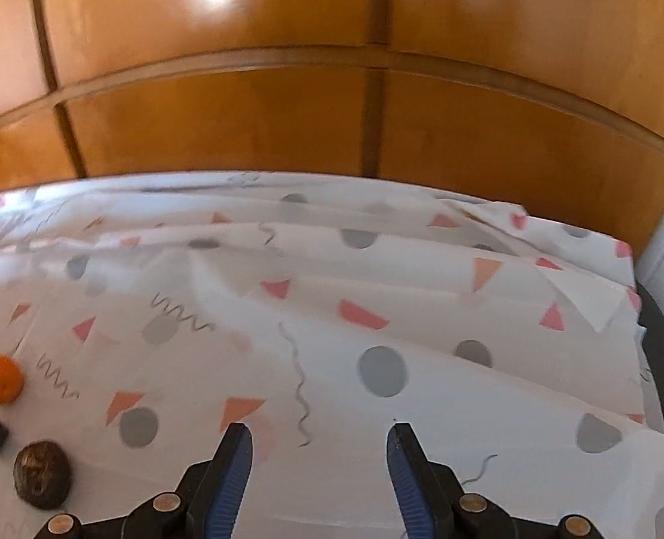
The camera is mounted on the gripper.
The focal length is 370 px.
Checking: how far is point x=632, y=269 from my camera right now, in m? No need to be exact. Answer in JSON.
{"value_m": 0.25}
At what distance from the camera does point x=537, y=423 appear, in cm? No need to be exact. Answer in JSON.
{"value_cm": 17}
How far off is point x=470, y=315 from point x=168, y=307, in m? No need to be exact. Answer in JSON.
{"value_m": 0.24}
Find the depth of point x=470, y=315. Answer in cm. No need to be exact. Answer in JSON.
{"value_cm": 27}
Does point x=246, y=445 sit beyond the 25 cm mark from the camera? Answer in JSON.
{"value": false}
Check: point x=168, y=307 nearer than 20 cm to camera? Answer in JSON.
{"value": false}
